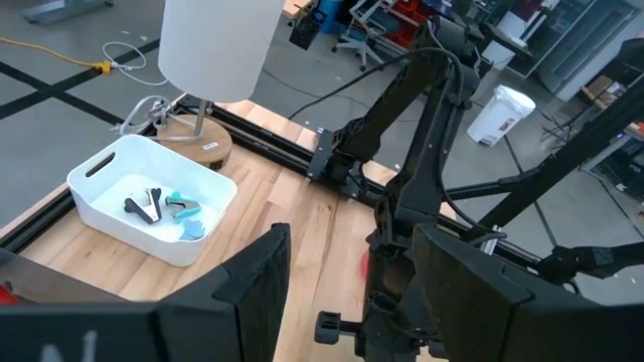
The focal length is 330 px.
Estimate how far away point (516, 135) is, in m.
4.491
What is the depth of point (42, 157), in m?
1.433
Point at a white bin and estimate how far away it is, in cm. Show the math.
Position in the image: (144, 166)
Endpoints: (123, 241), (168, 150)
Size in the image = √((168 − 123)² + (241 − 150)²) = 102 px
Actual size ≈ 15.3 cm
Depth = focal length × actual size ÷ size in the image = 330 × 15.3 ÷ 102 = 49.5 cm
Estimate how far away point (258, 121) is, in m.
0.804
